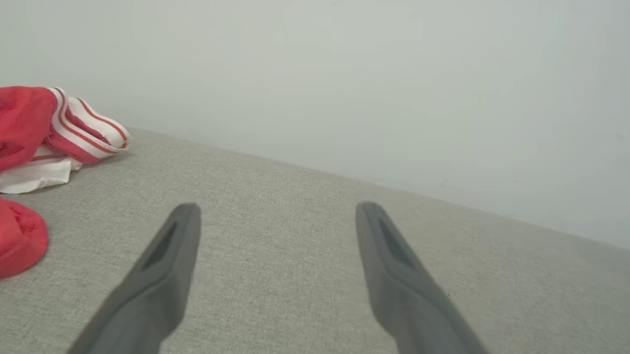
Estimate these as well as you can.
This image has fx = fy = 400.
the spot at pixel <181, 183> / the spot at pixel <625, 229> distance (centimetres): 75.9
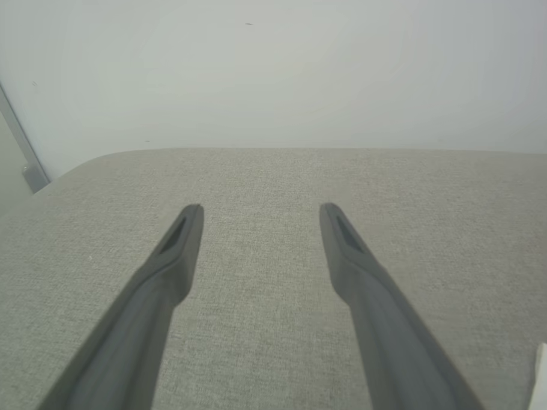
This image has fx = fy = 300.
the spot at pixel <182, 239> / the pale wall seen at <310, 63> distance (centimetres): 54.6
